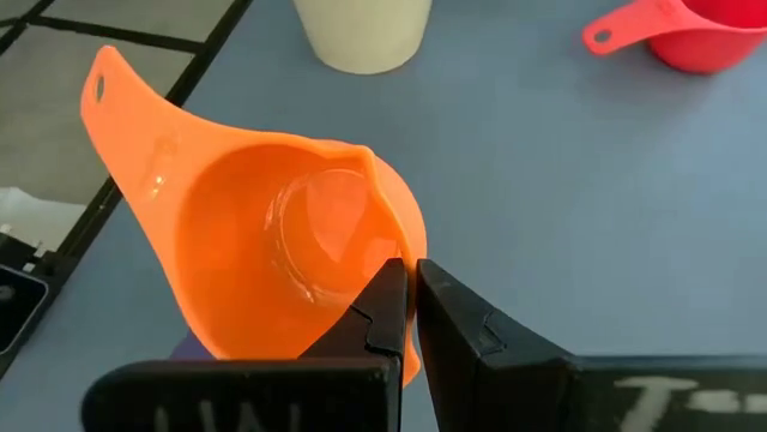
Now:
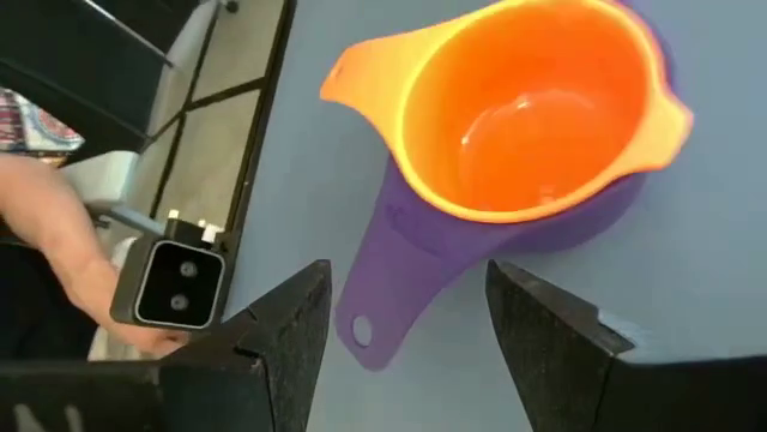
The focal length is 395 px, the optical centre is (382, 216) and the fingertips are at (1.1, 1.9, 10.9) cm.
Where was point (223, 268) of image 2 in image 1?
[46, 293]
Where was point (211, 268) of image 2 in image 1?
[30, 293]
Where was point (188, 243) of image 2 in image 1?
[12, 262]
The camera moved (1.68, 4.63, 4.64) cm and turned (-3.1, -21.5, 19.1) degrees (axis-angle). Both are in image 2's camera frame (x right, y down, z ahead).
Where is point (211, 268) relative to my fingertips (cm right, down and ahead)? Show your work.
In image 1: (30, 293)
Lens distortion: small
Without the rotation = (30, 293) rotated by (3.1, 21.5, -19.1) degrees = (267, 325)
Shift in y = 325 - 268 = 57 px
Pixels from centre = 325 - 216 = 109 px
Depth = (focal length * move down - pixels from centre * move ahead) / shift = (395 * 4.63 - 109 * 4.64) / 57 = (1828.85 - 505.76) / 57 = 1323.09 / 57 = 23.2 cm
Right of the camera = (x - centre x) * depth / focal length = (211 - 382) * 23.2 / 395 = -10.0 cm
Down from the camera = (y - centre y) * depth / focal length = (268 - 216) * 23.2 / 395 = 3.1 cm
Offset = (right, down, depth) - fingertips = (-10.0, 3.1, 23.2) - (1.1, 1.9, 10.9) = (-11.1, 1.2, 12.3) cm
Would the fingertips close on that exact spot? no
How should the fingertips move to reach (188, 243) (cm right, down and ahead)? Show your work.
In image 1: (12, 262)
Lens distortion: small
Without the rotation = (12, 262) rotated by (3.1, 21.5, -19.1) degrees = (248, 305)
Shift in y = 305 - 243 = 62 px
Pixels from centre = 305 - 216 = 89 px
Depth = (focal length * move down - pixels from centre * move ahead) / shift = (395 * 4.63 - 89 * 4.64) / 62 = (1828.85 - 412.96) / 62 = 1415.89 / 62 = 22.8 cm
Right of the camera = (x - centre x) * depth / focal length = (188 - 382) * 22.8 / 395 = -11.2 cm
Down from the camera = (y - centre y) * depth / focal length = (243 - 216) * 22.8 / 395 = 1.6 cm
Offset = (right, down, depth) - fingertips = (-11.2, 1.6, 22.8) - (1.1, 1.9, 10.9) = (-12.3, -0.3, 11.9) cm
Would the fingertips close on that exact spot? no
